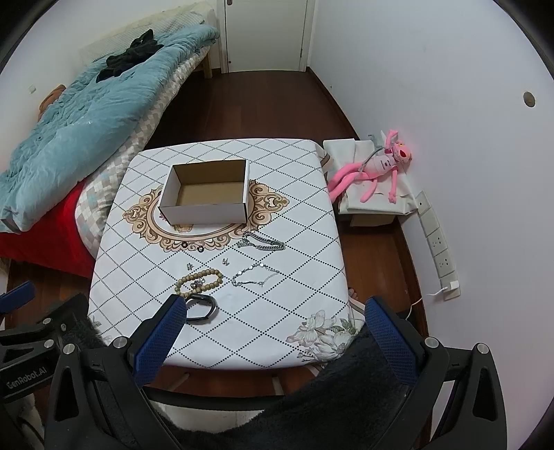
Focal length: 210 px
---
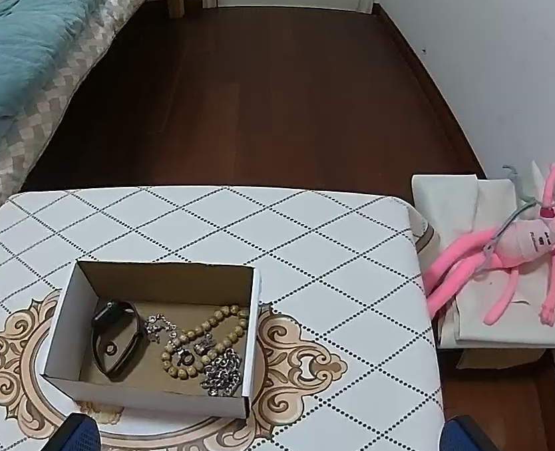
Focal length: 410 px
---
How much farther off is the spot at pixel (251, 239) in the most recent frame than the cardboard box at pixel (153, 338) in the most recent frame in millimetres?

about 87 millimeters

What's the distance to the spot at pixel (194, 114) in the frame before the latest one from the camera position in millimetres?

about 1355 millimeters

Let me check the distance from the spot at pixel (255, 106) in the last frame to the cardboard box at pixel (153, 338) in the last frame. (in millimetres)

about 1146 millimeters

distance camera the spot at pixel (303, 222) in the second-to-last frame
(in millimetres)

about 448 millimeters

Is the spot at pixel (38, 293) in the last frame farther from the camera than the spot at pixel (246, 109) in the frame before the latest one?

no

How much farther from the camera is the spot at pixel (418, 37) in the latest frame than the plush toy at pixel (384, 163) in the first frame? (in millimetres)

771 millimeters

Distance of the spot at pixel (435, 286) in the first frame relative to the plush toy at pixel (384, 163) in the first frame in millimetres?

about 547 millimeters

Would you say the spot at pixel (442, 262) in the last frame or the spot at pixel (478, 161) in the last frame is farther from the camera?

the spot at pixel (478, 161) in the last frame

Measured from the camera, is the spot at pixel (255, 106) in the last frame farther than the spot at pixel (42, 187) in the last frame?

yes

